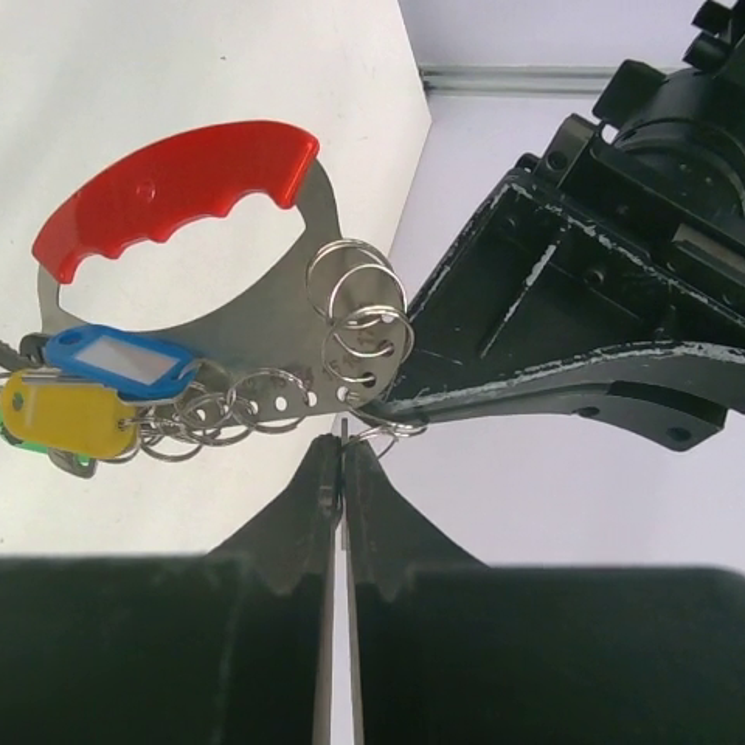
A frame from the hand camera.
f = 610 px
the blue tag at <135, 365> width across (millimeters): 14
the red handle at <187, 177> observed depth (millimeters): 154
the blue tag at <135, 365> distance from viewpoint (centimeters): 15
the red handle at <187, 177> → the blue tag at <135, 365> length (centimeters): 5
